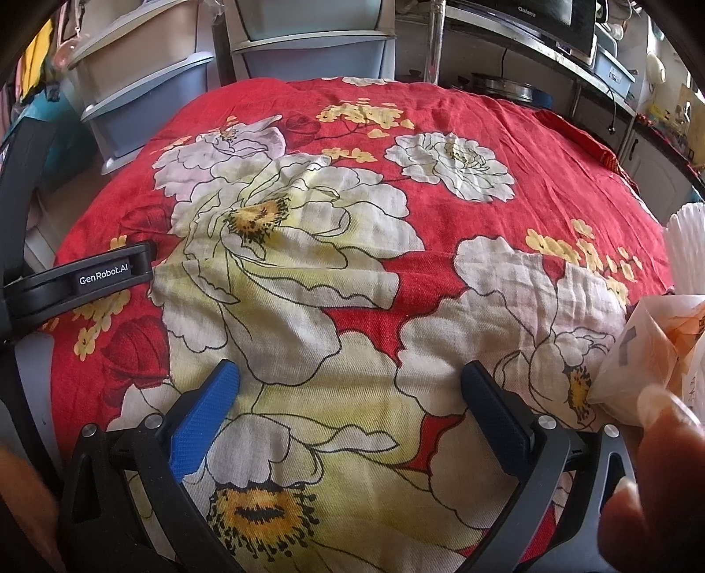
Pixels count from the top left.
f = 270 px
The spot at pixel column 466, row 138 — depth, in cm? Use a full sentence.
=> The spot at pixel column 466, row 138 lies at roughly 22.2cm from the camera.
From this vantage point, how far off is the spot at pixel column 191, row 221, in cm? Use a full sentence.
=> The spot at pixel column 191, row 221 appears at a camera distance of 14.1cm.
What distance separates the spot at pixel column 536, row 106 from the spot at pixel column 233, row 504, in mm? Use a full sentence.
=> The spot at pixel column 536, row 106 and the spot at pixel column 233, row 504 sit about 1139mm from each other.
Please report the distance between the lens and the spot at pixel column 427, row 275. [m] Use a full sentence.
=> Along the camera's viewing axis, the spot at pixel column 427, row 275 is 0.121m out.
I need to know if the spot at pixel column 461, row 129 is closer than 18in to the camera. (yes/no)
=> yes
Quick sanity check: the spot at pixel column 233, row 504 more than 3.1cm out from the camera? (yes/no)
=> yes
